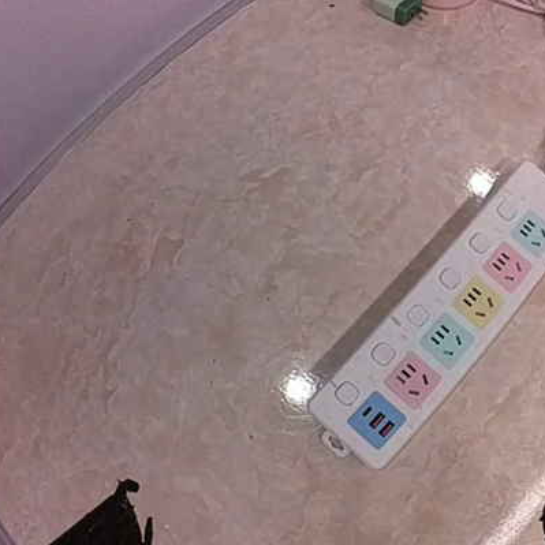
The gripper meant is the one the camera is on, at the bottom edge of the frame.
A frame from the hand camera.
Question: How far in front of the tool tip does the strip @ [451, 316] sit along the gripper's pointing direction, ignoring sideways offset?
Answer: 27 cm.

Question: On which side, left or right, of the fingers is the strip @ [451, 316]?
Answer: Right.

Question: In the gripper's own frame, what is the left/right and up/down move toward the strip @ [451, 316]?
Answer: Right by 9 cm and down by 10 cm.

